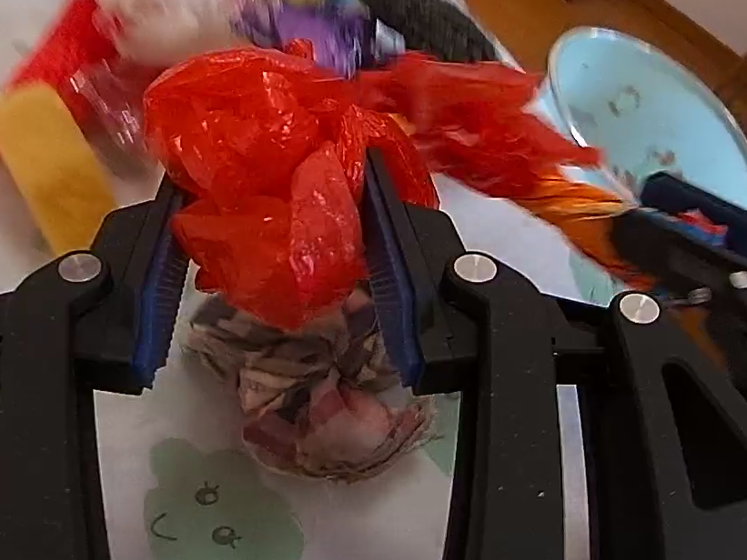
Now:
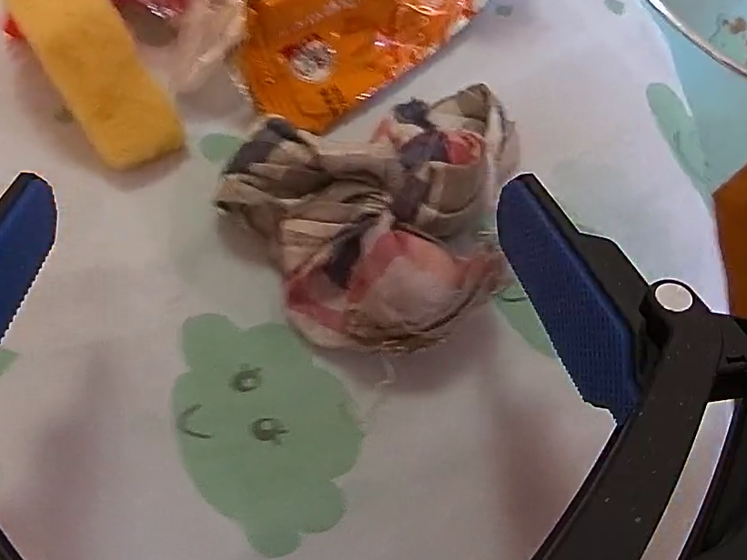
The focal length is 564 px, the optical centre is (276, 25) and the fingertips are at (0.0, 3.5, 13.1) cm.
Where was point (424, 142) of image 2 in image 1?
[368, 313]
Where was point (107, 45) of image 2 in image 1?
[90, 198]
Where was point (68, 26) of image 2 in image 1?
[55, 178]
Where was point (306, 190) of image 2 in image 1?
[264, 344]
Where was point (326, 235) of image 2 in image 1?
[280, 386]
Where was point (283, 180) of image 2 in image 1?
[245, 336]
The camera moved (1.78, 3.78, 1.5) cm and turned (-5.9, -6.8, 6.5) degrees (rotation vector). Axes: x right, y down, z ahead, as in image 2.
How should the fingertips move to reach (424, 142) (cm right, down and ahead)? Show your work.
Match in image 1: (368, 313)
Lens distortion: too large to triangulate
Estimated depth ~ 13.6 cm
Right of the camera ~ 3.7 cm
Down from the camera ~ 2.9 cm
Offset = (right, down, depth) - fingertips = (3.7, 2.9, 13.6) - (0.0, 3.5, 13.1) = (3.7, -0.6, 0.5) cm
Is that point where the fingertips would close? maybe
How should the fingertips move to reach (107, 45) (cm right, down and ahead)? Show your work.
Match in image 1: (90, 198)
Lens distortion: too large to triangulate
Estimated depth ~ 16.9 cm
Right of the camera = (x - centre x) * depth / focal length = (107 - 276) * 16.9 / 564 = -5.1 cm
Down from the camera = (y - centre y) * depth / focal length = (45 - 25) * 16.9 / 564 = 0.6 cm
Offset = (right, down, depth) - fingertips = (-5.1, 0.6, 16.9) - (0.0, 3.5, 13.1) = (-5.1, -2.9, 3.8) cm
Is that point where the fingertips would close? no
